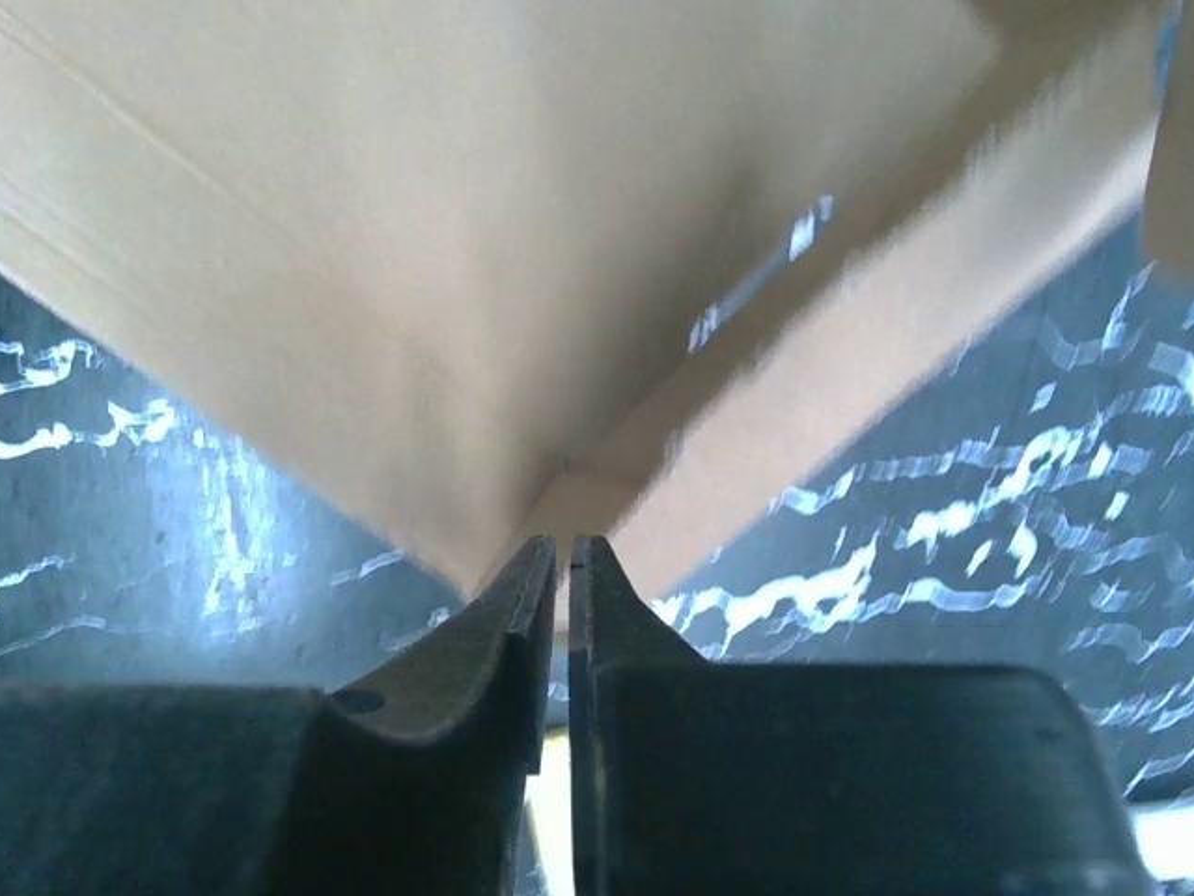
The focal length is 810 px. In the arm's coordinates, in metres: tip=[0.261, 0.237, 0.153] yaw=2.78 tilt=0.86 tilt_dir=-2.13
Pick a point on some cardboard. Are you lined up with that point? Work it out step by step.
Cardboard: at (400, 215)
Going straight down, the gripper lands at: (489, 495)
Error right in the image: about -0.029 m
Error up in the image: about 0.090 m
Image right, in the arm's axes = (cos(yaw), sin(yaw)) = (cos(2.78), sin(2.78)) = (-0.935, 0.354)
Image up, in the arm's axes = (-sin(yaw), cos(yaw)) = (-0.354, -0.935)
Move = error right * image right + error up * image up = -0.029 * (-0.935, 0.354) + 0.090 * (-0.354, -0.935) = (-0.005, -0.094) m
Goal = tip + move = (0.261, 0.237) + (-0.005, -0.094) = (0.256, 0.143) m
Distance to move = sqrt((-0.005)^2 + (-0.094)^2) = 0.094 m
Lined up (within 0.02 m)? 0.094 >= 0.02, so no
